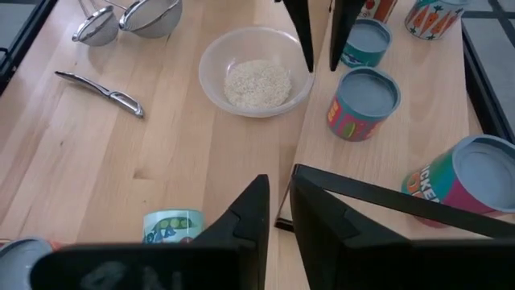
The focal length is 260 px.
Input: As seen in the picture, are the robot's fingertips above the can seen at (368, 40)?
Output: no
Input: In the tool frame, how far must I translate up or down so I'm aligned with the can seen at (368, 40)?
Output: 6.4 cm up
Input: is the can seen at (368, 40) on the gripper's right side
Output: yes
